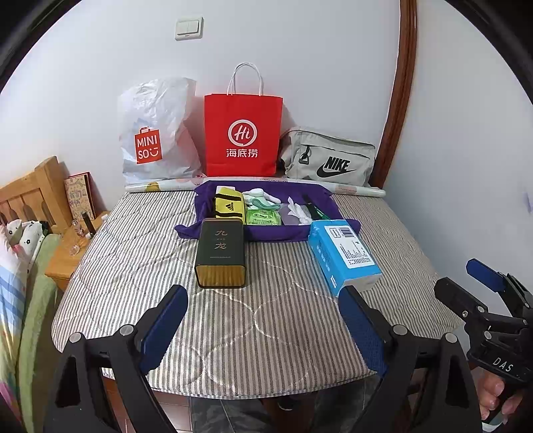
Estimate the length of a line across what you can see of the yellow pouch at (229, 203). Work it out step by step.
True span ≈ 7.1 cm
Edge pixels: (214, 200), (245, 207)
Span in the image = √((245 − 214)² + (207 − 200)²) = 32 px
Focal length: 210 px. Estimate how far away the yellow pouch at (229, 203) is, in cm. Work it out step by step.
Distance from the camera = focal length × true span / span in the image = 210 × 7.1 / 32 = 46.6 cm
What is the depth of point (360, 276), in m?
0.310
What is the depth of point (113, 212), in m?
0.468
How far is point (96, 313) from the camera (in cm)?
25.1
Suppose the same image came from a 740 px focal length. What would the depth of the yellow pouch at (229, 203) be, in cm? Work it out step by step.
Distance from the camera = focal length × true span / span in the image = 740 × 7.1 / 32 = 164.2 cm
